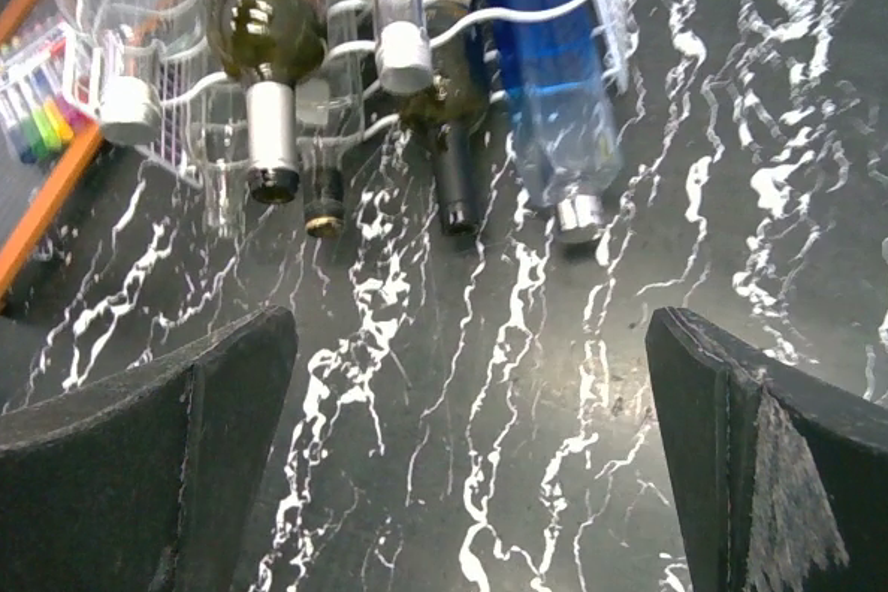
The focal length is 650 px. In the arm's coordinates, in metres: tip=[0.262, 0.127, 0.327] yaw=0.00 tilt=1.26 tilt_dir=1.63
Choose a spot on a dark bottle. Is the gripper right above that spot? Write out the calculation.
Dark bottle: pixel (441, 111)
Going straight down, the gripper lands at: (579, 442)
Offset right in the picture ≈ -0.082 m
Offset up in the picture ≈ 0.229 m
Picture right, in the arm's axes = (cos(yaw), sin(yaw)) = (cos(0.00), sin(0.00)) = (1.000, 0.000)
Picture up, in the arm's axes = (-sin(yaw), cos(yaw)) = (0.000, 1.000)
Move = offset right × picture right + offset up × picture up = -0.082 × (1.000, 0.000) + 0.229 × (0.000, 1.000) = (-0.082, 0.229) m
Target = tip + move = (0.262, 0.127) + (-0.082, 0.229) = (0.180, 0.356) m
Distance to move = √((-0.082)² + 0.229²) = 0.243 m
Lined up (within 0.02 m)? 0.243 ≥ 0.02, so no
